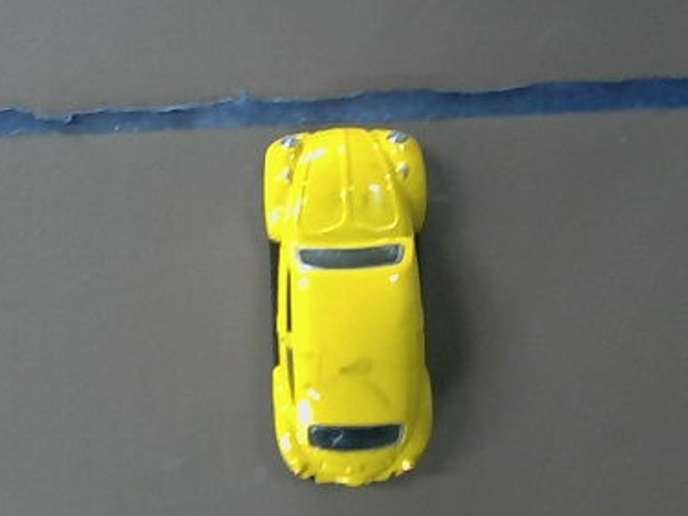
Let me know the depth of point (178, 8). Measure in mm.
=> 264 mm
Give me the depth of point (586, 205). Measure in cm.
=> 27.3 cm
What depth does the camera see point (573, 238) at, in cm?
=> 27.3 cm
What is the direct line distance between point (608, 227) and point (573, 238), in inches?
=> 0.4 in
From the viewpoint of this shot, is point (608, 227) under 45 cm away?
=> yes
